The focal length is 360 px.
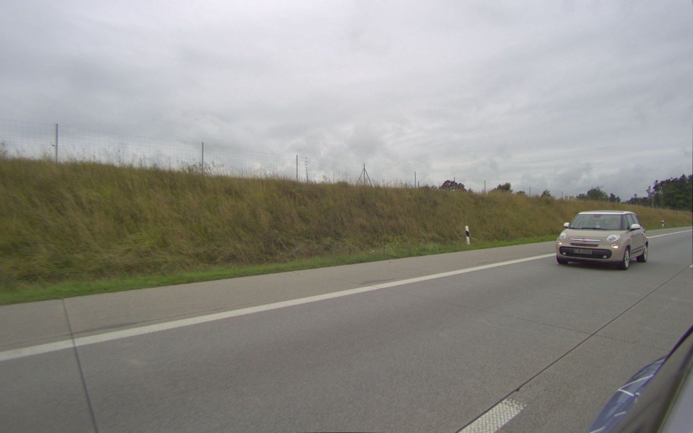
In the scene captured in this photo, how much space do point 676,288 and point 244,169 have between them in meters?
15.4

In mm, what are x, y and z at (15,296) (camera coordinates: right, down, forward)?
(-5603, 1380, 6145)

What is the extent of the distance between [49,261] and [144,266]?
214 centimetres

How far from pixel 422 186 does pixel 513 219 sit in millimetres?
8146

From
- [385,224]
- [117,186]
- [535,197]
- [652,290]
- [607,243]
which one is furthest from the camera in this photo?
[535,197]

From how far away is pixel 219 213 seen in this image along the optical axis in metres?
13.7

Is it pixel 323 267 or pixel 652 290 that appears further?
pixel 323 267

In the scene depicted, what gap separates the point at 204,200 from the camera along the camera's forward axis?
13.9 meters

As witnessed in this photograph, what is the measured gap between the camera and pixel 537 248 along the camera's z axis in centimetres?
1562

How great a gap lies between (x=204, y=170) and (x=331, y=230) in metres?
6.20

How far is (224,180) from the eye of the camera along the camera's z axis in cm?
1569

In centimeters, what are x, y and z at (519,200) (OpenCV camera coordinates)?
(1680, -109, 3387)

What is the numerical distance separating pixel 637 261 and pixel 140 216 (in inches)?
638

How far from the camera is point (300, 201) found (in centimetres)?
1725

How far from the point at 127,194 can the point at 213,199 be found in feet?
9.69

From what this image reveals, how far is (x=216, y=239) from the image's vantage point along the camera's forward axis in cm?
1262

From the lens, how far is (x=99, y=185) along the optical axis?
12302 millimetres

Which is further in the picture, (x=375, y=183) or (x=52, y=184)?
(x=375, y=183)

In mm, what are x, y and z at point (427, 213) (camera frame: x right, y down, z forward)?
(5185, 49, 21791)

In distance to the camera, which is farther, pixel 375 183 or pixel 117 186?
pixel 375 183

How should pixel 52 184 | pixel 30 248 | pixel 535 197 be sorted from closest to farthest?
1. pixel 30 248
2. pixel 52 184
3. pixel 535 197

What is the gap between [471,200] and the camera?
27901 mm

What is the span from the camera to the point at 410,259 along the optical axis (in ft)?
38.8
